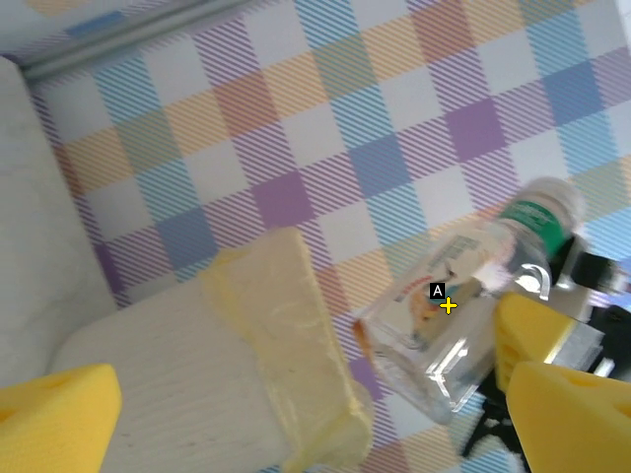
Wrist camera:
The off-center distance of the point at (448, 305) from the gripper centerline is 0.072 m to the right.
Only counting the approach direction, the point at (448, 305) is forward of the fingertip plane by 0.097 m.
